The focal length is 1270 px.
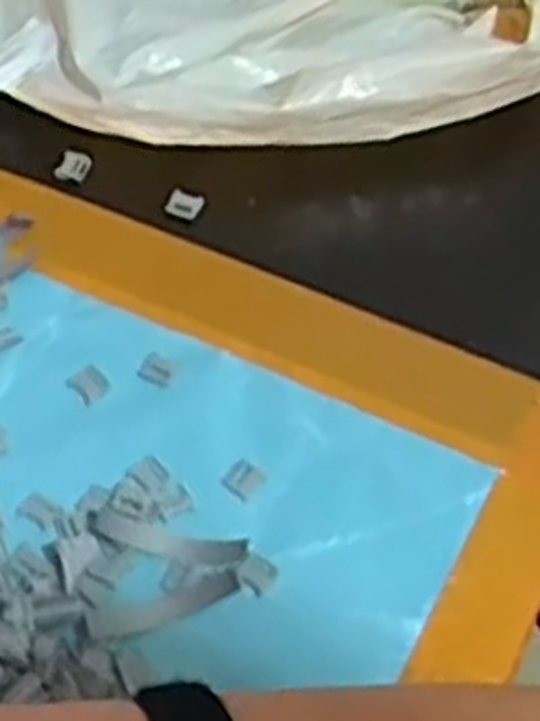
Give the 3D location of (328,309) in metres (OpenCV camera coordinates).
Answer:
(0.022, -0.020, 0.500)

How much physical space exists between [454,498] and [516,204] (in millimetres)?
173

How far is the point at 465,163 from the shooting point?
1.837 ft

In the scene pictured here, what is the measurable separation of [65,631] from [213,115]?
0.22 meters

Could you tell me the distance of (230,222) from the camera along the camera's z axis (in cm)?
54.7

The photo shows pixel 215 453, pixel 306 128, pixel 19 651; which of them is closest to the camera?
pixel 19 651

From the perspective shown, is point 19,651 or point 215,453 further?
point 215,453

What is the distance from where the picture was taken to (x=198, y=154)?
21.12 inches

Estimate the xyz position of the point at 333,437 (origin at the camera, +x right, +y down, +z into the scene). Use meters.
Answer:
(0.023, 0.028, 0.471)

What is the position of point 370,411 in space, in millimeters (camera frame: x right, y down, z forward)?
(37, 19, 478)

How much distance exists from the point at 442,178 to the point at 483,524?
171 mm

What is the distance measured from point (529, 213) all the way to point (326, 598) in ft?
0.75

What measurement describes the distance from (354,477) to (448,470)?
0.03m

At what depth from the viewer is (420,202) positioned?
561mm

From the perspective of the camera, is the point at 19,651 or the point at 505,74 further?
the point at 505,74

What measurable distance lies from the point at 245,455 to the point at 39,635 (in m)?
0.10

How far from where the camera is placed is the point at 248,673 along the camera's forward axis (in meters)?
0.42

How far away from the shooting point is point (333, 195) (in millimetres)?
543

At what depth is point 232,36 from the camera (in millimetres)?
576

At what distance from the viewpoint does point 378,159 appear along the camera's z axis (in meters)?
0.54

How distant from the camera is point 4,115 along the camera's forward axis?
21.95 inches

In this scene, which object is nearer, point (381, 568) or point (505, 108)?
point (381, 568)

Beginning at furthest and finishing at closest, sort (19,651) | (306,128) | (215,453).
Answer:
(306,128) → (215,453) → (19,651)
